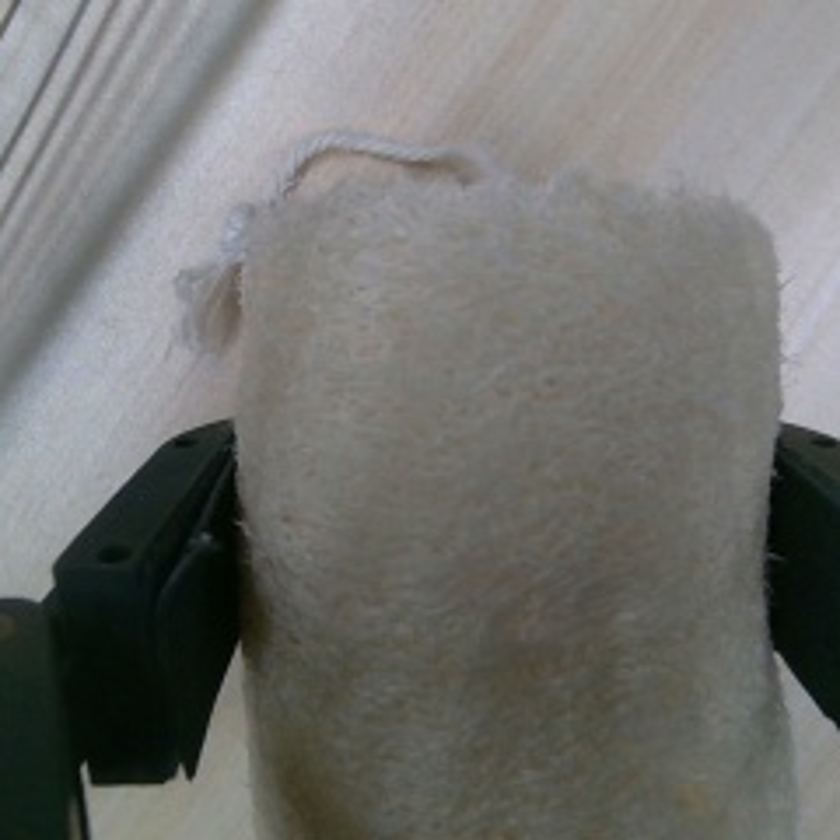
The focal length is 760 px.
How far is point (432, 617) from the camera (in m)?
0.072
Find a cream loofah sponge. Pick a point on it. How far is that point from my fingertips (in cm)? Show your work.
Where the fingertips would meet: at (488, 470), depth ≈ 11.4 cm
Cream loofah sponge: at (509, 393), depth ≈ 6.9 cm
Forward = object depth − fingertip depth = 6.9 − 11.4 = -4.5 cm
Right of the fingertips ≈ -0.2 cm
Down from the fingertips ≈ -1.0 cm
Straight-line distance = √(forward² + right² + down²) = √((-4.5)² + (-0.2)² + (-1.0)²) = 4.6 cm
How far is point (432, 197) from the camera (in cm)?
6.8
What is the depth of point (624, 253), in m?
0.070
